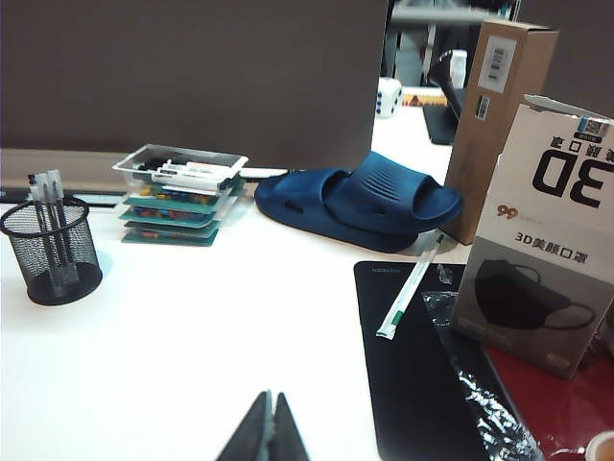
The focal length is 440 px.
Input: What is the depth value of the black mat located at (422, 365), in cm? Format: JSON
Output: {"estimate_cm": 44.6}
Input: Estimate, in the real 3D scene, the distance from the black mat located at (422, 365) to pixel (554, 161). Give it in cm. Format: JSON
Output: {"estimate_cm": 22.9}
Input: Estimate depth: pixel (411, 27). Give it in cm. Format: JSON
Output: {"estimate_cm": 371.2}
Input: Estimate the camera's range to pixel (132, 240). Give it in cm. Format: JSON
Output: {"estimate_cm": 62.8}
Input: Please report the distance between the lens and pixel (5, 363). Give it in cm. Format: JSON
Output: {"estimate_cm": 43.3}
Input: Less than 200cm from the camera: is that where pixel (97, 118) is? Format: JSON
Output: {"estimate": true}
